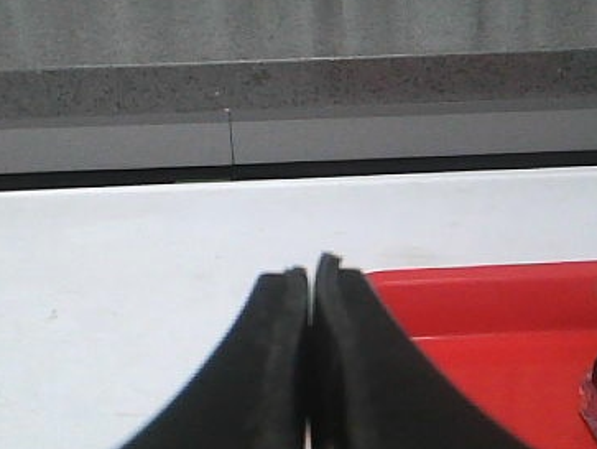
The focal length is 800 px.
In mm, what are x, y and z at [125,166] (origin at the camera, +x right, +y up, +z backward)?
(-139, 46, -650)

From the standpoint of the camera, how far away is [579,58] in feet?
1.97

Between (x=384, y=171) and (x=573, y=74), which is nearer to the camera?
(x=573, y=74)

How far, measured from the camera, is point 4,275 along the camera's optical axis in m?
0.53

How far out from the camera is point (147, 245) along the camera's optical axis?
55.8 centimetres

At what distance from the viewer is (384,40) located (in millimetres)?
640

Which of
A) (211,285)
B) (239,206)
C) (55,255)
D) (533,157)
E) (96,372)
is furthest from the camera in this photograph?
(533,157)

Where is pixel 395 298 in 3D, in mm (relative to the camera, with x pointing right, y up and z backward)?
(53, -40, -448)

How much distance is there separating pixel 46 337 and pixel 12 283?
7.0 cm

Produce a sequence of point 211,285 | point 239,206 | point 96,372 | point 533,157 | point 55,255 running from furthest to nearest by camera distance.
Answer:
point 533,157 > point 239,206 > point 55,255 > point 211,285 > point 96,372

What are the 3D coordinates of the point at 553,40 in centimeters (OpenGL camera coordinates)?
(20.1, 14.5, -62.4)

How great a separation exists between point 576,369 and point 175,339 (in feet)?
0.71

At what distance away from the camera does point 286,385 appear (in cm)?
9.1

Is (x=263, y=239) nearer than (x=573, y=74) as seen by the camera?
Yes

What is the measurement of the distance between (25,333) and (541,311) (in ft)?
0.95

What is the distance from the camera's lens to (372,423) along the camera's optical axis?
7.9 centimetres

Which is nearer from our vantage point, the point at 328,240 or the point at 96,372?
the point at 96,372

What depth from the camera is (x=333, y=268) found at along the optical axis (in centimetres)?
12.3

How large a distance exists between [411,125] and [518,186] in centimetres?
9.4

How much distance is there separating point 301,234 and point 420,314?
0.457 ft

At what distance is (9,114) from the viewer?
2.028 ft

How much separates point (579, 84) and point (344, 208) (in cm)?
20.5

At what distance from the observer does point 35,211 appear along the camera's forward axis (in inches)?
23.90
